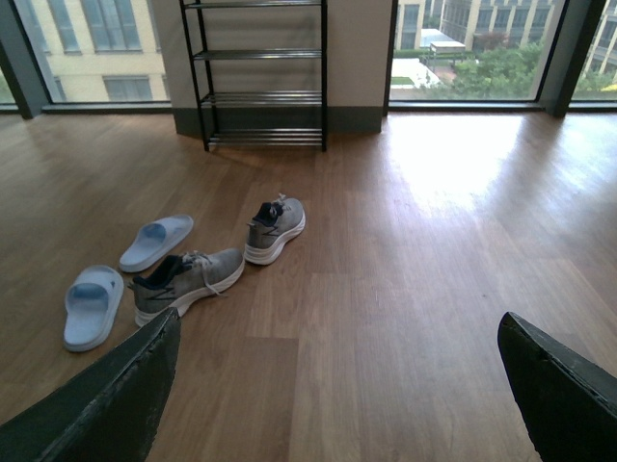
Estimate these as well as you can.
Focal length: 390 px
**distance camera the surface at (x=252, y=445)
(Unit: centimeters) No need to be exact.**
Maybe 57 centimeters.

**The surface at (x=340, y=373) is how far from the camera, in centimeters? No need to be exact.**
Around 68 centimeters.

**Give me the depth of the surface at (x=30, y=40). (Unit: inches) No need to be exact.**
Maybe 78 inches.

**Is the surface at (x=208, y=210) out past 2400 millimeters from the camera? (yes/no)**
no

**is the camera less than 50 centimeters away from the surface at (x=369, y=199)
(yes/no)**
no

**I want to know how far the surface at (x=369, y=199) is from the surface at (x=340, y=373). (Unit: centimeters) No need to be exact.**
That's roughly 66 centimeters.

